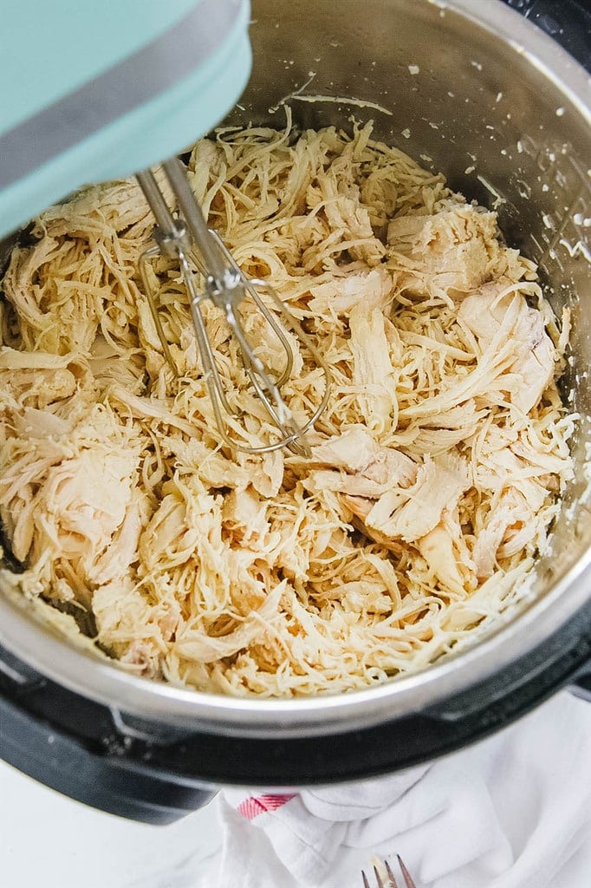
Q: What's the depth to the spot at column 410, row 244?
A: 45cm
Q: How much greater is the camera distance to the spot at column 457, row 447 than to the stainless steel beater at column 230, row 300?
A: 7cm
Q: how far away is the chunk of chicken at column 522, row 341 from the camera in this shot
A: 43cm
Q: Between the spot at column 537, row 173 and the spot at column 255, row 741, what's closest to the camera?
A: the spot at column 255, row 741
